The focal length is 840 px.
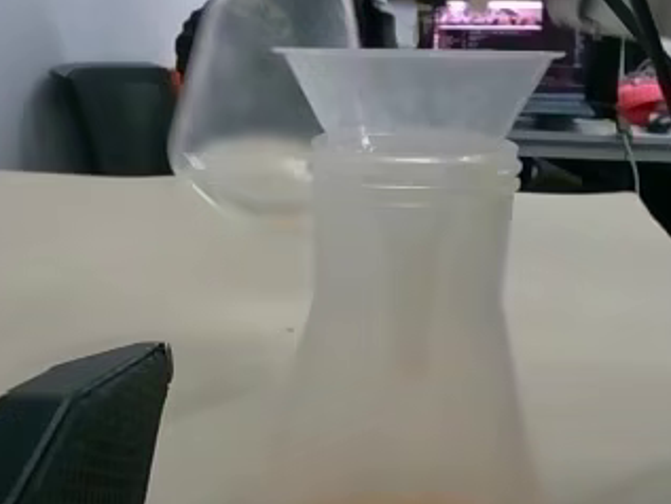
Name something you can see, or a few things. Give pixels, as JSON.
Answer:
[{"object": "emptied clear flask", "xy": [263, 92]}]

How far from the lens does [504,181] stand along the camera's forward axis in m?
0.168

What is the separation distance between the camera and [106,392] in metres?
0.079

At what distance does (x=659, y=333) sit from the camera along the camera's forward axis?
410 millimetres

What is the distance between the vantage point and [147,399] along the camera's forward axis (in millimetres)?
93
